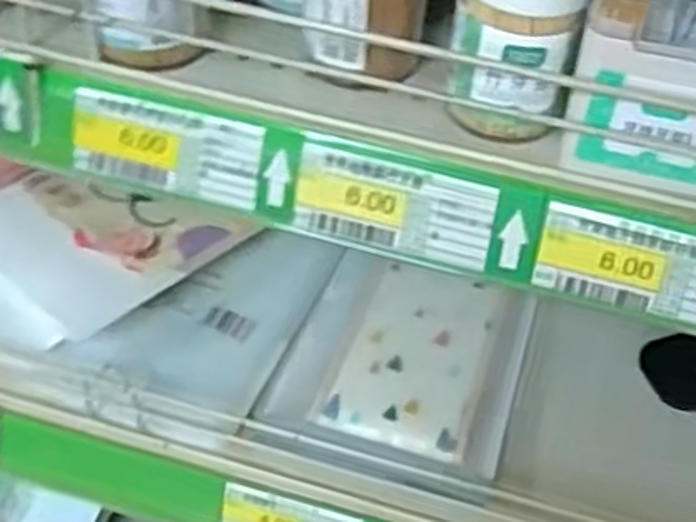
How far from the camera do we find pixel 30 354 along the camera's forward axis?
1.915ft

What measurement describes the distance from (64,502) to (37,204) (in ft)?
0.829

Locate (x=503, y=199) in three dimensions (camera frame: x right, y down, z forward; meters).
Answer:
(0.058, -0.024, 0.365)

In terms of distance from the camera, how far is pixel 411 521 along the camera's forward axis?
555 millimetres

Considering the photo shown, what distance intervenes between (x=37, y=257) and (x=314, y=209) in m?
0.279

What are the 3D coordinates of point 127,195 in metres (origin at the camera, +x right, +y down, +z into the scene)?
(-0.143, -0.045, 0.662)

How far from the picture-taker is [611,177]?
365mm

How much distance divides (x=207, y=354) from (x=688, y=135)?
34.3 cm

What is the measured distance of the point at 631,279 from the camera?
0.365m

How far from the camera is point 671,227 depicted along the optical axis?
0.357 meters

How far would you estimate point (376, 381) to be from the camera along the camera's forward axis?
594 mm

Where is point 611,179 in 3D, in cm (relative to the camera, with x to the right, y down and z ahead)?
(9.8, -3.1, 36.5)

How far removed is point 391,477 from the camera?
21.77 inches

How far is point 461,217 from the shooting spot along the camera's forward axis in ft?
1.222

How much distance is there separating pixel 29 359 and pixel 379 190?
0.965ft

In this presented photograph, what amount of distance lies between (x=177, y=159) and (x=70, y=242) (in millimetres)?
241

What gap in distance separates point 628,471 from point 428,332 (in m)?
0.142

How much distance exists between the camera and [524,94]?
0.364m
